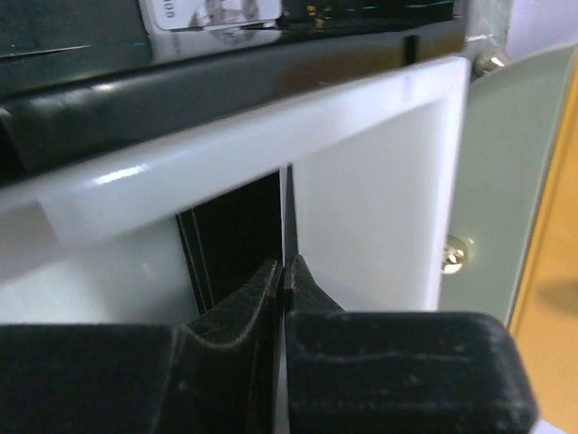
From the look of it, the surface at <20, 16> is 0.096 metres from the camera.
From the look of it, the thin black card near <237, 237> is 0.155 metres from the camera.
The depth of the surface at <265, 287> is 0.104 metres.
From the viewpoint of this photo, the surface at <173, 23> is 0.119 metres away.
As the crow flies, the thin black card near <237, 237> to the surface at <20, 16> is 0.097 metres.
